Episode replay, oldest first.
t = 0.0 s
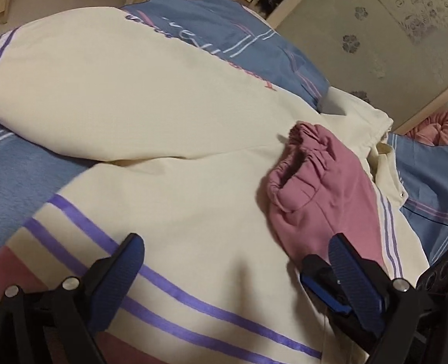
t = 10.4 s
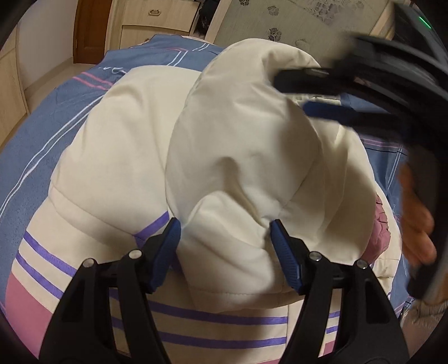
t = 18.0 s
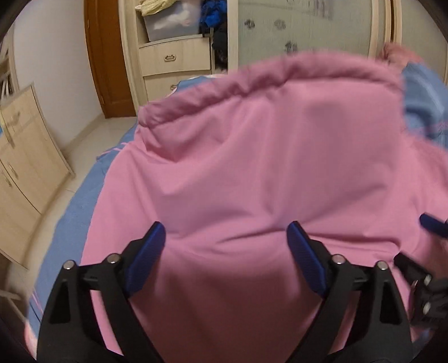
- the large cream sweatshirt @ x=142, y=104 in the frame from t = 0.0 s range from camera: 0.168 m
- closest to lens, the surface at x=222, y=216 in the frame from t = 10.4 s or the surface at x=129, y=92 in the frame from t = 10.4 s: the surface at x=222, y=216 in the frame from t = 10.4 s
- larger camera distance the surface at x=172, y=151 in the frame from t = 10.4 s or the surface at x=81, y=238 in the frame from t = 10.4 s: the surface at x=172, y=151 in the frame from t = 10.4 s
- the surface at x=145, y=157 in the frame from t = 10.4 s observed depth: 0.127 m
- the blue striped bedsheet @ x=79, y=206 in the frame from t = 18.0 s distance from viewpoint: 0.210 m
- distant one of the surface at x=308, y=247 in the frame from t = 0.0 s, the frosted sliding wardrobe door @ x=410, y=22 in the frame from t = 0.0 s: the frosted sliding wardrobe door @ x=410, y=22 in the frame from t = 0.0 s
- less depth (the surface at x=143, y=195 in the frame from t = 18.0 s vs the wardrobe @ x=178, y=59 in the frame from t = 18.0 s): the surface at x=143, y=195 in the frame from t = 18.0 s
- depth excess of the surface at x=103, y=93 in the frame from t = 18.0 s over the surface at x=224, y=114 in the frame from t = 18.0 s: 1.264 m
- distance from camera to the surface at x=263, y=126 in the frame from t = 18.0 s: 0.117 m
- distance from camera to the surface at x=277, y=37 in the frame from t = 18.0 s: 0.601 m
